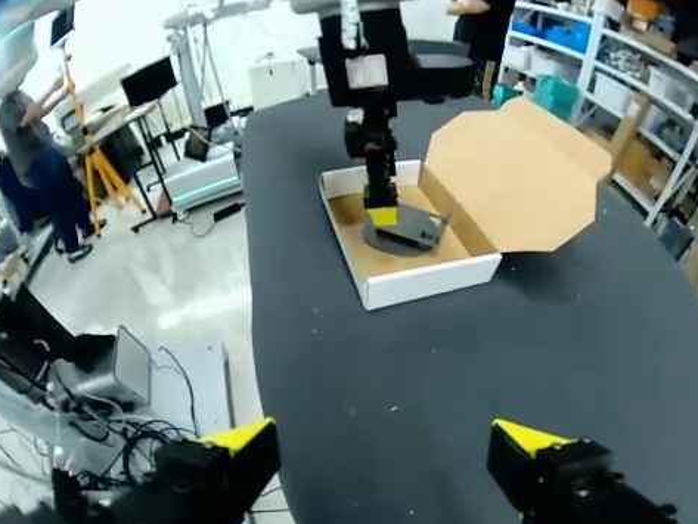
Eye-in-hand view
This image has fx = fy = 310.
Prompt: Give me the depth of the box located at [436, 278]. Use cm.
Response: 28.3 cm, roughly.

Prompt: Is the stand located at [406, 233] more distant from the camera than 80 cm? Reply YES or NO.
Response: NO.

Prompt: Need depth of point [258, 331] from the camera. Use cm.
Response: Maybe 28.3 cm.

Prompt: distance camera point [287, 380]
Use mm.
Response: Roughly 248 mm from the viewpoint.

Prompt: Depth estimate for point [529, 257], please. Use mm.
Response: Close to 335 mm.

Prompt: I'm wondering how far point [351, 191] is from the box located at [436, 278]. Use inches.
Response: My estimate is 7.7 in.

